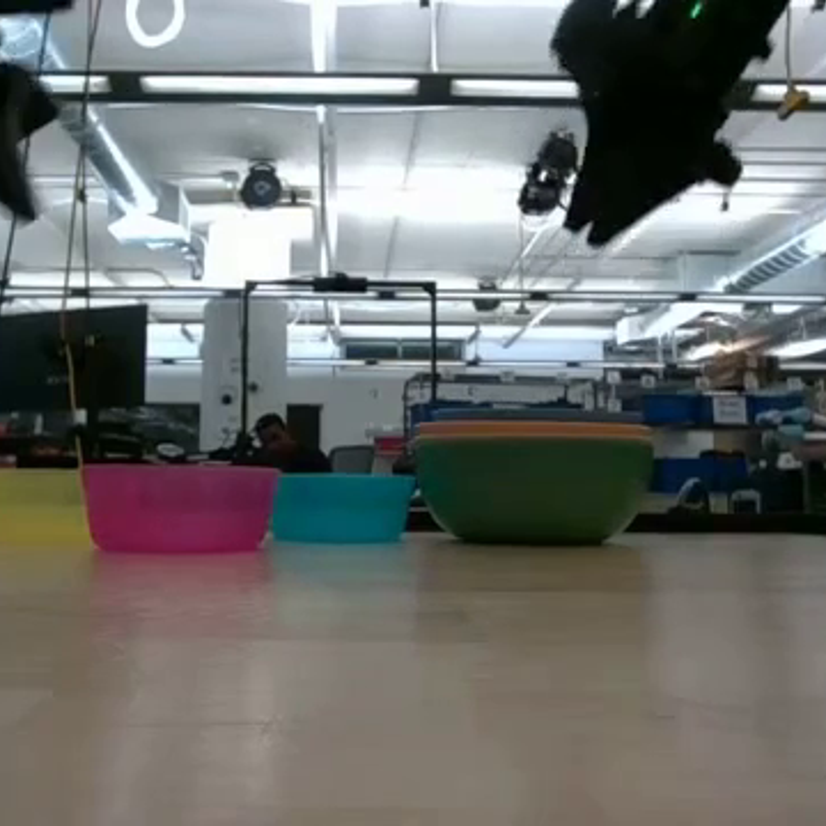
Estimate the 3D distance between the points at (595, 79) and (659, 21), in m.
0.057
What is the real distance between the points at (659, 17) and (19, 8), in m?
0.359
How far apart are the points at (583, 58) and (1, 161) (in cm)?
29.8
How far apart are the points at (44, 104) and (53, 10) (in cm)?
6.2
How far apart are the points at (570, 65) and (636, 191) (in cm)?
10.0
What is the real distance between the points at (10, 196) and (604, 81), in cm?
38.2
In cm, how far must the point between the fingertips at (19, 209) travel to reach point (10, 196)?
1.3
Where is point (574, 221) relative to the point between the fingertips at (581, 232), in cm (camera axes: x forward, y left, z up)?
-1.6, 0.9, 0.3
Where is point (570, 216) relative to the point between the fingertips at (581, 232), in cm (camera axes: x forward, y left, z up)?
-1.4, 1.2, 0.7
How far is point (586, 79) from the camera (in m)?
0.506
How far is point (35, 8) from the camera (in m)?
0.386
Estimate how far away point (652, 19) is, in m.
0.439
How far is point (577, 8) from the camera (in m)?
0.454
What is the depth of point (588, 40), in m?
0.393
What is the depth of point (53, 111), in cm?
44.9
